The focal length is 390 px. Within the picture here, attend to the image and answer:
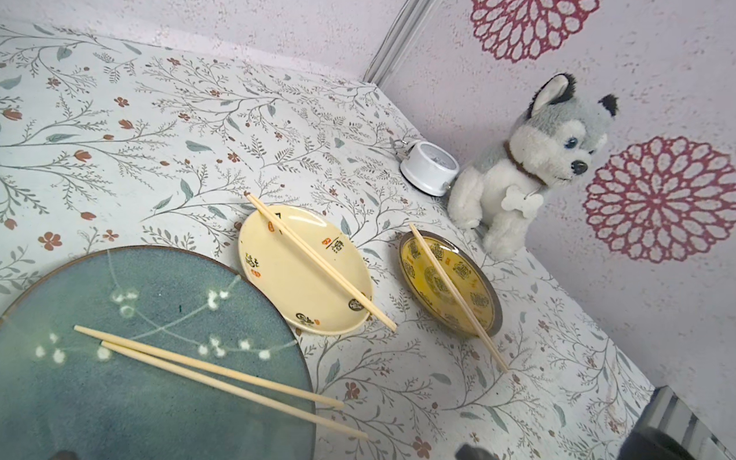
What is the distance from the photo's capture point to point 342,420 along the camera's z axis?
303mm

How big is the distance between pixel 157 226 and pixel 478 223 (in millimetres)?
495

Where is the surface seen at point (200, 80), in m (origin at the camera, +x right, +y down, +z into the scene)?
(-0.232, -0.193, 0.507)

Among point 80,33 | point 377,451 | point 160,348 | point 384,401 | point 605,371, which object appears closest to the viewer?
point 160,348

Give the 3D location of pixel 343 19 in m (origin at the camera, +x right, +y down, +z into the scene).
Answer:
(-0.054, -0.375, 0.768)

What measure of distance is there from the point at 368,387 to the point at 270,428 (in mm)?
110

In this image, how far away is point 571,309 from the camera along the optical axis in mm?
667

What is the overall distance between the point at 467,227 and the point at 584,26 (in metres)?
0.362

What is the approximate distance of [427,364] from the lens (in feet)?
1.323

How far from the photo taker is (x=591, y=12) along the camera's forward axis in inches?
28.38

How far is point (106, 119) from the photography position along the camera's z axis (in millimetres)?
362

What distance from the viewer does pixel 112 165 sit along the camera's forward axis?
330 millimetres

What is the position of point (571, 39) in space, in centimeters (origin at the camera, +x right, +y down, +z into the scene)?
(31.9, -29.0, 74.3)

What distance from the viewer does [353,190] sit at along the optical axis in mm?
537

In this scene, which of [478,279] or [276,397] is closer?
[276,397]

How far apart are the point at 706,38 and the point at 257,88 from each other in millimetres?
610

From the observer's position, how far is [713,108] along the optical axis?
644 millimetres

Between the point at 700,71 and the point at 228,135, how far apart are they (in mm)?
642

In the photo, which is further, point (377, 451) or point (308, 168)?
point (308, 168)

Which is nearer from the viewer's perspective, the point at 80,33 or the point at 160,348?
the point at 160,348

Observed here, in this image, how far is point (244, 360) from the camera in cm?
27.5

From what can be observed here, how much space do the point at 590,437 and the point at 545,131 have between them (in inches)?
14.01

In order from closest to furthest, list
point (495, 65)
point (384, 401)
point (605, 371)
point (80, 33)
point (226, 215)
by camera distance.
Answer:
point (384, 401) < point (226, 215) < point (80, 33) < point (605, 371) < point (495, 65)
